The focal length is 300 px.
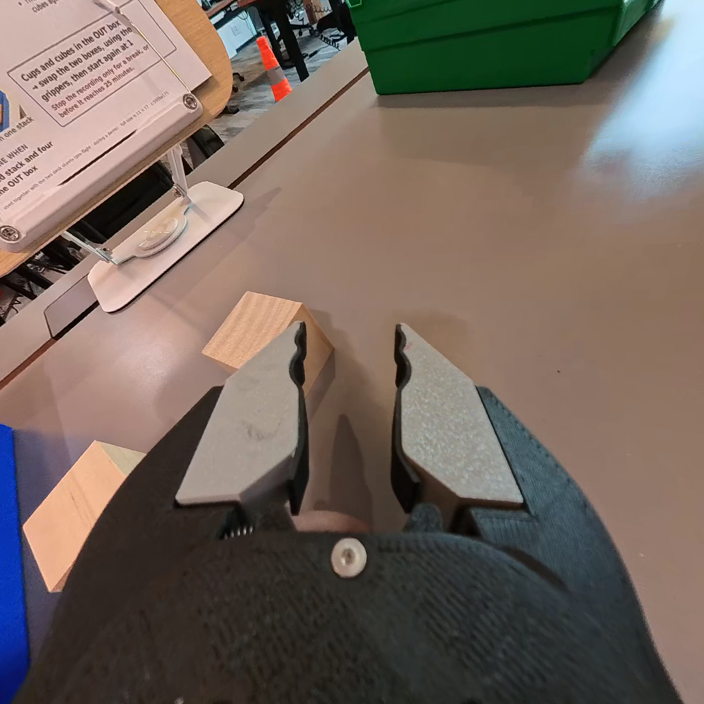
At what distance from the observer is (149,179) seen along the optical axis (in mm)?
1544

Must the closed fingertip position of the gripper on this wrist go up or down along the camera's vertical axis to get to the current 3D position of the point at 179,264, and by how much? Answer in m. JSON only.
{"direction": "up", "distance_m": 0.093}

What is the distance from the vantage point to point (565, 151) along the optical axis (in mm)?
239

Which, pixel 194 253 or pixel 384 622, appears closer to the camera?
pixel 384 622

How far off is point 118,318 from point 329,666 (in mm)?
411

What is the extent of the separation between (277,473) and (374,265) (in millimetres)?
207

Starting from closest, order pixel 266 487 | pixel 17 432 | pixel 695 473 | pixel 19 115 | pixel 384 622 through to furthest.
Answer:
pixel 384 622, pixel 266 487, pixel 695 473, pixel 19 115, pixel 17 432

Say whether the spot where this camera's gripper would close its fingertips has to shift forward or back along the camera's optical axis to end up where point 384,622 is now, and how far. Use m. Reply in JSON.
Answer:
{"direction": "back", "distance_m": 0.110}

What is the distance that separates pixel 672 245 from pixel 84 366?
495mm

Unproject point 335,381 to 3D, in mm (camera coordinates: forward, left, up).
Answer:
(200, 11, -20)

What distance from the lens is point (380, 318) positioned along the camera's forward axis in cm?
21.4

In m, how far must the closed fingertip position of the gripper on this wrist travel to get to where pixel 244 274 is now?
0.197

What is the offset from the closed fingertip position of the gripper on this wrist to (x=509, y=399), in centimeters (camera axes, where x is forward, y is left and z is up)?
(0.5, -8.4, -4.0)

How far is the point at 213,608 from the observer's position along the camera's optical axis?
1.74 inches

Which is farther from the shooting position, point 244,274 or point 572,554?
point 244,274

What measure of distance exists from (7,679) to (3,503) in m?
0.126

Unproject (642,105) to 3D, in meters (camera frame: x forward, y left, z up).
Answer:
(0.237, -0.233, 0.198)

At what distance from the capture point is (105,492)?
0.149 metres

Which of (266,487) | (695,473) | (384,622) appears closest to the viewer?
(384,622)

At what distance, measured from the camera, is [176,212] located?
0.426m

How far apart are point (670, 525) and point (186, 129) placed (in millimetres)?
449

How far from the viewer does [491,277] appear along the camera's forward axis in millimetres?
201

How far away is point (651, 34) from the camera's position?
0.281m

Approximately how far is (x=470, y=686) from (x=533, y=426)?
13.2 cm

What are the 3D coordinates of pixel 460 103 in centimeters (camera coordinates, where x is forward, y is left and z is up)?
(33.5, -12.3, 28.2)

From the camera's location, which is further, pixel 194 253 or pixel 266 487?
pixel 194 253

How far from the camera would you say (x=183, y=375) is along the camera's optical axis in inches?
9.98
